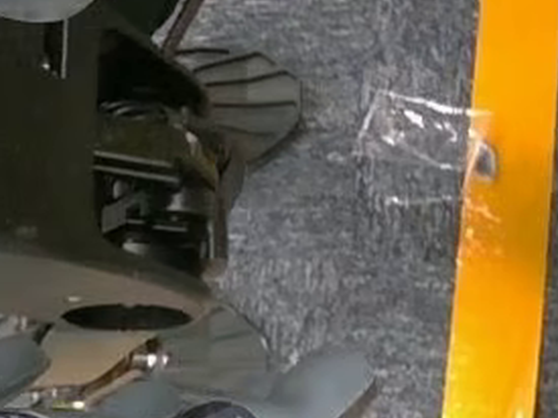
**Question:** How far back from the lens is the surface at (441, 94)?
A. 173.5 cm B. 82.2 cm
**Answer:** B.

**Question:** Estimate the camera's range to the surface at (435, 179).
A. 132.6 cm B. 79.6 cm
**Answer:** B.

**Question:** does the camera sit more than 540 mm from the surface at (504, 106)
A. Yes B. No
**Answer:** A.

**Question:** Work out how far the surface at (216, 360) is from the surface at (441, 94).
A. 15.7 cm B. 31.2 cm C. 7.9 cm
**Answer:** B.

